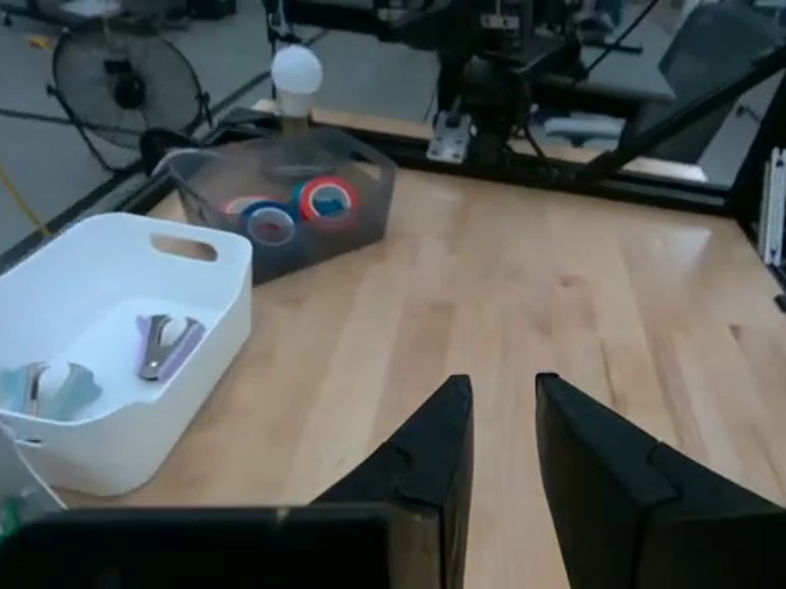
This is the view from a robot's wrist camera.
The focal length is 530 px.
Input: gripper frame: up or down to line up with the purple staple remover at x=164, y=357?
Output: down
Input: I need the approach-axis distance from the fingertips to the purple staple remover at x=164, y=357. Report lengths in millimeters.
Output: approx. 257 mm
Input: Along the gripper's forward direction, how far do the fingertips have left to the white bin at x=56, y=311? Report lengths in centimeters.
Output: approx. 26.5 cm
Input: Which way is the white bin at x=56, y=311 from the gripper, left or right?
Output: left
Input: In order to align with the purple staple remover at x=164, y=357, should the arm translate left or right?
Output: left
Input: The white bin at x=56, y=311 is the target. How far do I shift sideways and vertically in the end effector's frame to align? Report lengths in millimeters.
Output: left 304 mm, then down 86 mm
